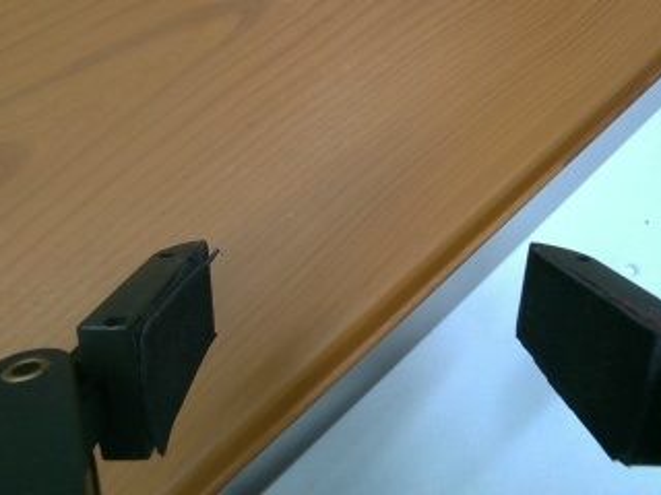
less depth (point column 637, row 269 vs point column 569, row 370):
Point column 569, row 370.
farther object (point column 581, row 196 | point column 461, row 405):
Point column 581, row 196.
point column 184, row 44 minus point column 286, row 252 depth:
24 millimetres.
